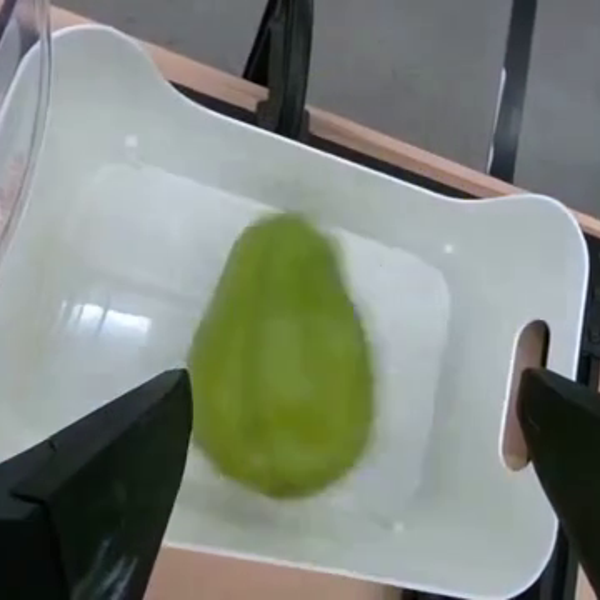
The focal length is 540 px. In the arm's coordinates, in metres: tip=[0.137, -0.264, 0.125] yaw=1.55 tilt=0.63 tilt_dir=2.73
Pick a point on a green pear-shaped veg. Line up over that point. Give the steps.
Green pear-shaped veg: at (279, 352)
Going straight down, the gripper lands at: (278, 406)
Error right in the image ≈ 0.001 m
Error up in the image ≈ 0.018 m
Image right, in the arm's axes = (cos(yaw), sin(yaw)) = (cos(1.55), sin(1.55)) = (0.021, 1.000)
Image up, in the arm's axes = (-sin(yaw), cos(yaw)) = (-1.000, 0.021)
Move = error right · image right + error up · image up = 0.001 · (0.021, 1.000) + 0.018 · (-1.000, 0.021) = (-0.018, 0.001) m
Goal = tip + move = (0.137, -0.264) + (-0.018, 0.001) = (0.119, -0.263) m
Length of the move = √((-0.018)² + 0.001²) = 0.018 m
Already lined up (within 0.02 m)? 0.018 < 0.02, so yes
